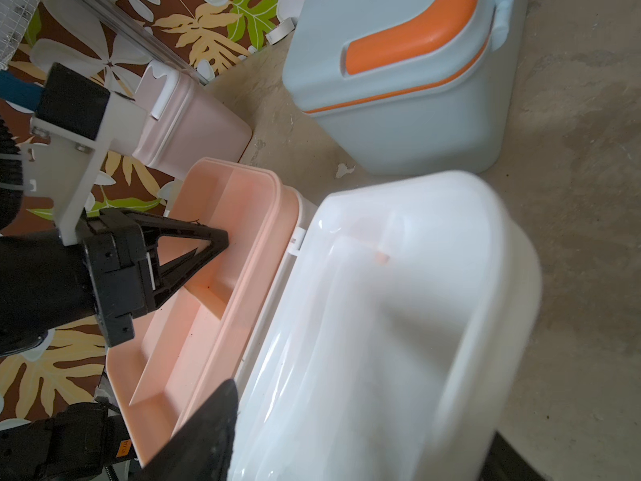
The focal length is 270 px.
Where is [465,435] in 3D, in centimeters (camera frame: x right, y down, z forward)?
(3.3, 4.2, 6.1)

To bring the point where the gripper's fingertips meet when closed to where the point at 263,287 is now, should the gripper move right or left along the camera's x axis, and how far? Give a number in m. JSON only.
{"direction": "left", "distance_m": 0.046}

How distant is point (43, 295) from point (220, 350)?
0.10m

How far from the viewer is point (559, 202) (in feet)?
0.70

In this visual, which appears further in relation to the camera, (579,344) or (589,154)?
(589,154)

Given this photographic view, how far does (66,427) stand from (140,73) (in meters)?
0.75

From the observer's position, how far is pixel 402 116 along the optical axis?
0.20 m

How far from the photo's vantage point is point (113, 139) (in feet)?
0.56

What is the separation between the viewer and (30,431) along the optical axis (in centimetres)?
36.3

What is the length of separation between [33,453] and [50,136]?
1.352ft

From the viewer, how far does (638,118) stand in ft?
0.64

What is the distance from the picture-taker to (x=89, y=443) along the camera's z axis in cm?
40.1

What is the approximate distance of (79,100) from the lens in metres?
0.16

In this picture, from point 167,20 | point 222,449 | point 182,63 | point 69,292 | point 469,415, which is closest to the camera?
point 469,415

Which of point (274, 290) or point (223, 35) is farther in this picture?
point (223, 35)

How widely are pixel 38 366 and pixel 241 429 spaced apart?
69.7 cm

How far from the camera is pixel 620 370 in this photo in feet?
0.56

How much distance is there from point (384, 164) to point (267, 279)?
0.17 m

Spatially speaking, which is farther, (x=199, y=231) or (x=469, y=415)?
(x=199, y=231)

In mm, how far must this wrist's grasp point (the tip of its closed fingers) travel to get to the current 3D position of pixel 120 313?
146

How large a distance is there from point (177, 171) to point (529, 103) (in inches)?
20.21

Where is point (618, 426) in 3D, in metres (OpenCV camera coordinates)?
(0.191, 0.111, 0.164)

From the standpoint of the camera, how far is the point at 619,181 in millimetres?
193

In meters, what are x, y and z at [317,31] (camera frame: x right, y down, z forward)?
(-0.002, -0.150, 0.208)

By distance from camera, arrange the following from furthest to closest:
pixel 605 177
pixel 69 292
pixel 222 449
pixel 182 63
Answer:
pixel 182 63 > pixel 605 177 > pixel 69 292 > pixel 222 449

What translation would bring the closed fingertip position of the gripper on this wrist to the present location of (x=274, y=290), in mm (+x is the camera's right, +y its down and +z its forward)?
(-38, -16, 106)

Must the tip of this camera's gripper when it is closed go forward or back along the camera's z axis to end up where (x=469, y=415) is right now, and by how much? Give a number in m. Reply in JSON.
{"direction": "back", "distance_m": 0.034}
